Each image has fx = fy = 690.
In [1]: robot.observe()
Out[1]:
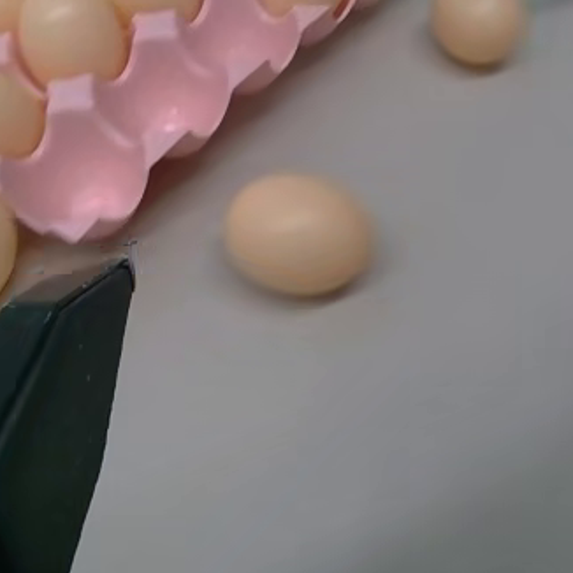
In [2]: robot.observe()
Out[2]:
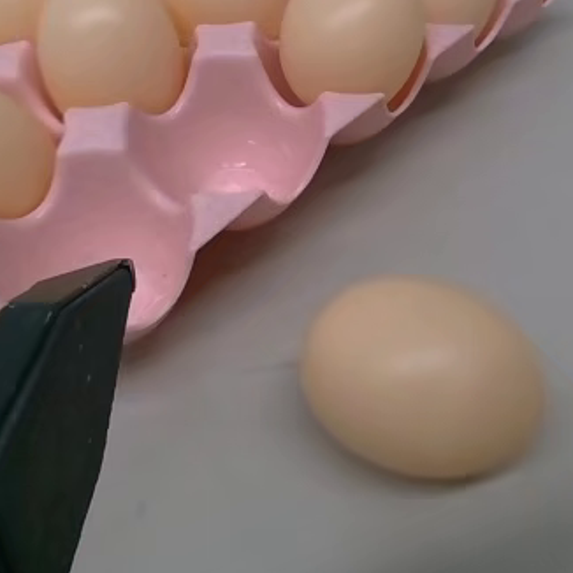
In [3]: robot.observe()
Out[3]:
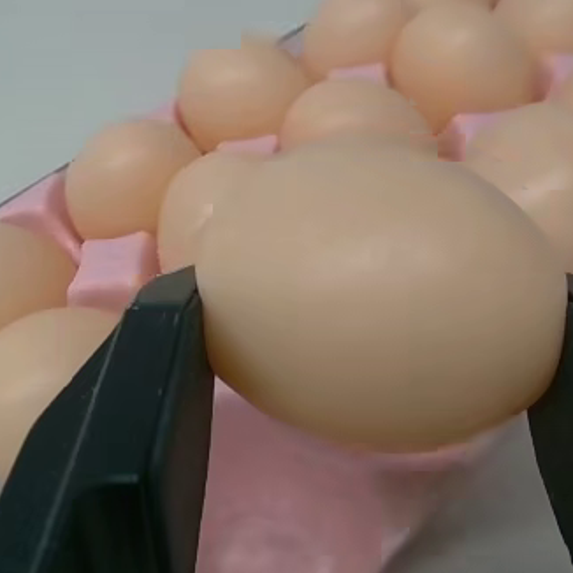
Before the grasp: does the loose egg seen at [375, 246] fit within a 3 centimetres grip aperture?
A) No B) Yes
A
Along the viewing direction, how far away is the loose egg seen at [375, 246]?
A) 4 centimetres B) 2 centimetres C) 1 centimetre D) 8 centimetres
D
